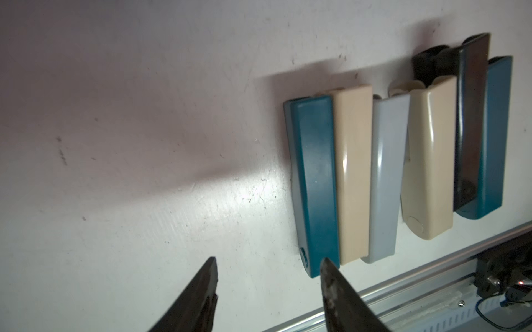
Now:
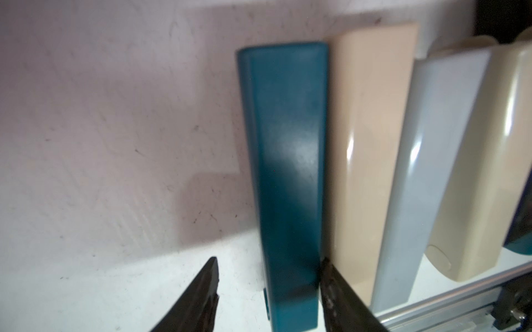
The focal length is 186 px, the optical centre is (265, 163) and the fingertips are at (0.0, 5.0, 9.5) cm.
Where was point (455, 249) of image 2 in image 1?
[423, 219]
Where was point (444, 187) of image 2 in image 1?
[401, 177]
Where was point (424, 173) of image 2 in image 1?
[387, 171]
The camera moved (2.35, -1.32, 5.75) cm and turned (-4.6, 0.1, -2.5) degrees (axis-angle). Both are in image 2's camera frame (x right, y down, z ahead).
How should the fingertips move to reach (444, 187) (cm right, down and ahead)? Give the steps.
In image 1: (401, 177)
Lens distortion: small
Corrected for the turn = (401, 177) rotated by (4.6, -0.1, 2.5) degrees = (400, 168)
Parallax in x = 400 − 444 = -44 px
Pixels from centre = 400 − 265 = 135 px
Depth = (focal length × move right − pixels from centre × move ahead) ÷ parallax = (186 × 2.35 − 135 × 5.75) ÷ (-44) = (437.1 − 776.25) ÷ (-44) = -339.15 ÷ (-44) = 7.7 cm
Right of the camera = (x − centre x) × depth ÷ focal length = (444 − 265) × 7.7 ÷ 186 = 7.4 cm
Down from the camera = (y − centre y) × depth ÷ focal length = (187 − 163) × 7.7 ÷ 186 = 1.0 cm
From the fingertips = (right, down, depth) − fingertips = (7.4, 1.0, 7.7) − (0.0, 5.0, 9.5) = (7.4, -4.0, -1.8) cm
Would the fingertips close on that exact spot? no
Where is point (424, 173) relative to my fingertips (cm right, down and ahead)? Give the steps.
In image 1: (387, 171)
Lens distortion: small
Corrected for the turn = (387, 171) rotated by (4.6, -0.1, 2.5) degrees = (386, 161)
Parallax in x = 386 − 424 = -38 px
Pixels from centre = 386 − 265 = 121 px
Depth = (focal length × move right − pixels from centre × move ahead) ÷ parallax = (186 × 2.35 − 121 × 5.75) ÷ (-38) = (437.1 − 695.75) ÷ (-38) = -258.65 ÷ (-38) = 6.8 cm
Right of the camera = (x − centre x) × depth ÷ focal length = (424 − 265) × 6.8 ÷ 186 = 5.8 cm
Down from the camera = (y − centre y) × depth ÷ focal length = (173 − 163) × 6.8 ÷ 186 = 0.4 cm
From the fingertips = (right, down, depth) − fingertips = (5.8, 0.4, 6.8) − (0.0, 5.0, 9.5) = (5.8, -4.6, -2.7) cm
Would the fingertips close on that exact spot? no
